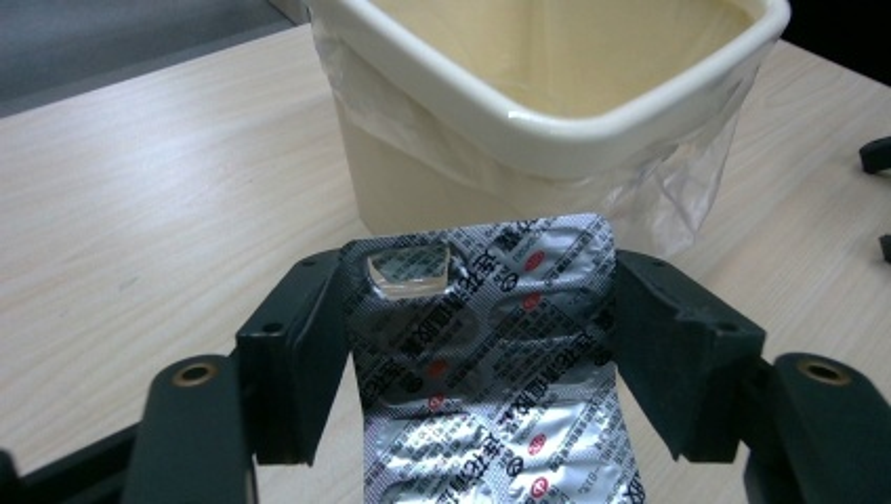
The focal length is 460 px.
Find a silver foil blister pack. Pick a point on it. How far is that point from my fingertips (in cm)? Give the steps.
Where the fingertips would meet: pixel (484, 282), depth ≈ 11.4 cm
Silver foil blister pack: pixel (480, 305), depth ≈ 9.4 cm
Ahead = object depth - fingertip depth = 9.4 - 11.4 = -2.0 cm
Right of the fingertips ≈ -0.2 cm
Down from the fingertips ≈ 0.3 cm
Total distance = sqrt(ahead^2 + right^2 + down^2) = sqrt((-2.0)^2 + (-0.2)^2 + 0.3^2) = 2.0 cm
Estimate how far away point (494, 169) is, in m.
0.148
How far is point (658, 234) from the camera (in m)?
0.189
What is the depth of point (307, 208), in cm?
29.8
